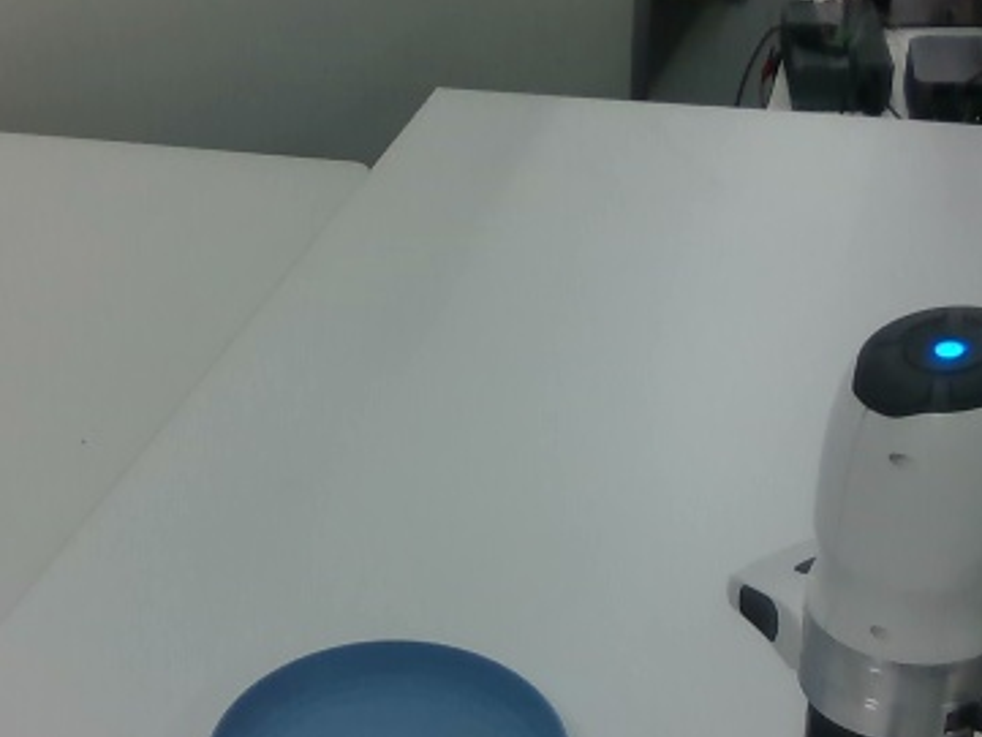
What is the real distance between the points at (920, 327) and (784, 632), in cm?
16.4
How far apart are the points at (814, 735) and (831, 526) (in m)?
0.13
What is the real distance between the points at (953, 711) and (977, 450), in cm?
13.7
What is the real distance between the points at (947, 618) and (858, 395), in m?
0.10
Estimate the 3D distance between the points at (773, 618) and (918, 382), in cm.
16.4
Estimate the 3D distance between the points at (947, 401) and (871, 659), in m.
0.13
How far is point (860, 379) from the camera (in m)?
0.66
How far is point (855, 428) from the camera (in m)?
0.66
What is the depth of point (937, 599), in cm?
67.6
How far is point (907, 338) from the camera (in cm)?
66.3
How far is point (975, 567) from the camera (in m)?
0.66
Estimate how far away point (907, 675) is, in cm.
70.2
